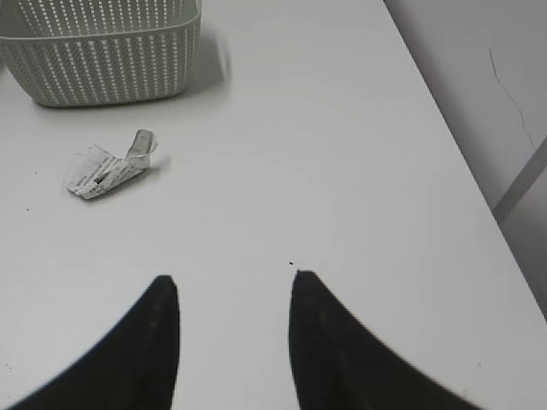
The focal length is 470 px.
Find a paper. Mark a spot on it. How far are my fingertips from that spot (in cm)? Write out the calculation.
Where the fingertips would meet: pixel (237, 311), depth ≈ 12.1 cm
Paper: pixel (110, 168), depth ≈ 43.0 cm
Forward = object depth − fingertip depth = 43.0 − 12.1 = 30.9 cm
Right of the fingertips ≈ -11.8 cm
Down from the fingertips ≈ -6.6 cm
Distance = √(forward² + right² + down²) = √(30.9² + (-11.8)² + (-6.6)²) = 33.7 cm
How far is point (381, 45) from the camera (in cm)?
59.0
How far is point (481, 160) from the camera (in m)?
0.500
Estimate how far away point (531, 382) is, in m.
0.335
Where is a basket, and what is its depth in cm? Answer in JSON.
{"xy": [95, 49], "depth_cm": 44.5}
